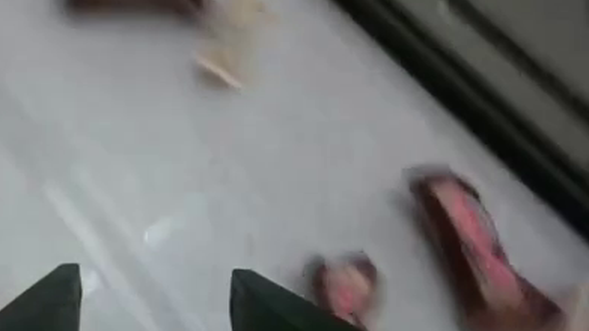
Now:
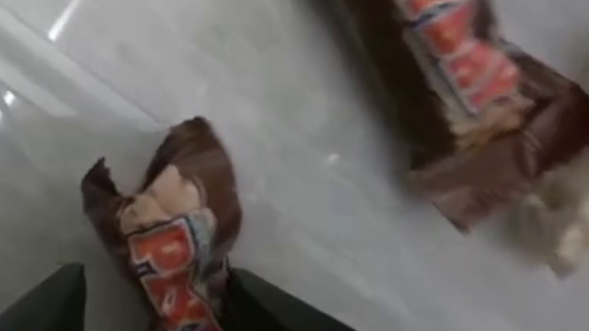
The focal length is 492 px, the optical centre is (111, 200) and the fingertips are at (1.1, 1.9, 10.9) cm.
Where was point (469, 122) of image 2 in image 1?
[492, 296]
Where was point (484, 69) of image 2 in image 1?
[498, 273]
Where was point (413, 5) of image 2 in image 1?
[465, 235]
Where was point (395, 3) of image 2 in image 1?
[458, 233]
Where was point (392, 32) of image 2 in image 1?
[457, 245]
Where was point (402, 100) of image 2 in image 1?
[458, 276]
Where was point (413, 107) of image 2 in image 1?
[463, 280]
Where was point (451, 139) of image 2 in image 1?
[483, 302]
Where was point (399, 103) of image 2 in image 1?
[457, 278]
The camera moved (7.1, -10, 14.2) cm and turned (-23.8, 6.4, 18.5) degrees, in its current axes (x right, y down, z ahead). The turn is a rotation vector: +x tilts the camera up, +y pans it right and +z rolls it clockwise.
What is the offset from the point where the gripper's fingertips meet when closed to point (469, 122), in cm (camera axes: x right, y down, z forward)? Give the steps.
Same point in image 1: (492, 296)
Lens distortion: small
Corrected for the turn = (492, 296) rotated by (23.8, -6.4, -18.5) degrees = (407, -24)
Parallax in y = -24 − 122 = -146 px
Pixels from centre = -24 − 200 = -224 px
Depth = (focal length × move down − pixels from centre × move ahead) ÷ parallax = (492 × (-10) − (-224) × 14.2) ÷ (-146) = (-4920 − (-3180.8)) ÷ (-146) = -1739.2 ÷ (-146) = 11.9 cm
Right of the camera = (x − centre x) × depth ÷ focal length = (469 − 111) × 11.9 ÷ 492 = 8.7 cm
Down from the camera = (y − centre y) × depth ÷ focal length = (122 − 200) × 11.9 ÷ 492 = -1.9 cm
Offset = (right, down, depth) − fingertips = (8.7, -1.9, 11.9) − (1.1, 1.9, 10.9) = (7.6, -3.8, 1.0) cm
Between the fingers? no
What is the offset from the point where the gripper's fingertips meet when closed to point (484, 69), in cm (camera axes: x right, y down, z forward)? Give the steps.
Same point in image 1: (498, 273)
Lens distortion: small
Corrected for the turn = (498, 273) rotated by (23.8, -6.4, -18.5) degrees = (411, -50)
Parallax in y = -50 − 69 = -119 px
Pixels from centre = -50 − 200 = -250 px
Depth = (focal length × move down − pixels from centre × move ahead) ÷ parallax = (492 × (-10) − (-250) × 14.2) ÷ (-119) = (-4920 − (-3550)) ÷ (-119) = -1370 ÷ (-119) = 11.5 cm
Right of the camera = (x − centre x) × depth ÷ focal length = (484 − 111) × 11.5 ÷ 492 = 8.7 cm
Down from the camera = (y − centre y) × depth ÷ focal length = (69 − 200) × 11.5 ÷ 492 = -3.1 cm
Offset = (right, down, depth) − fingertips = (8.7, -3.1, 11.5) − (1.1, 1.9, 10.9) = (7.6, -5.0, 0.6) cm
Between the fingers? no
